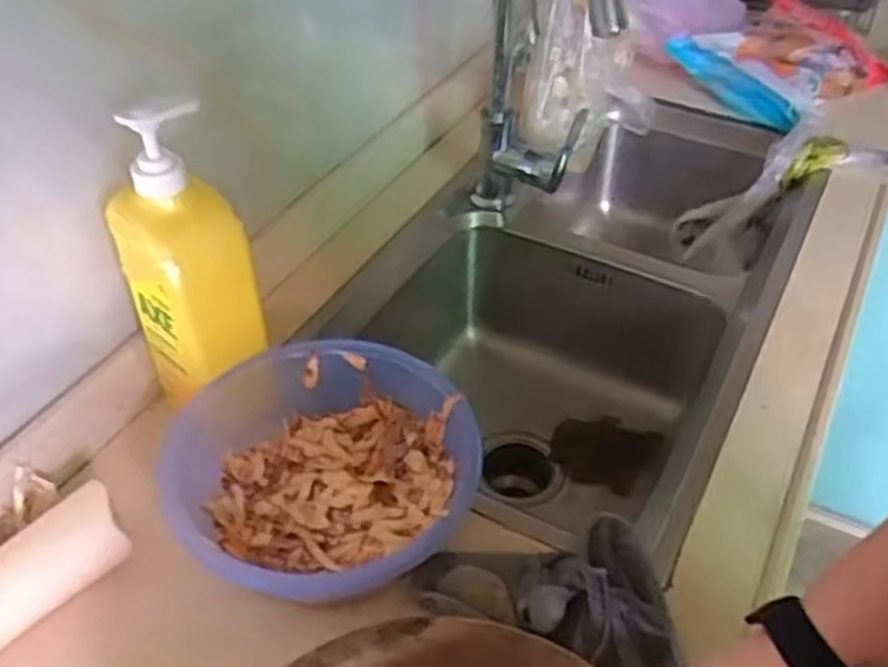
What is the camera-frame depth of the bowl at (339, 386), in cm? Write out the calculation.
Edges: (157, 471), (480, 471)
Actual size parallel to the image plane ≈ 24.3 cm
Size in the image = 480 - 157 = 323 px
Focal length ≈ 850 px
Distance = focal length · actual size / size in the image = 850 · 24.3 / 323 = 63.9 cm
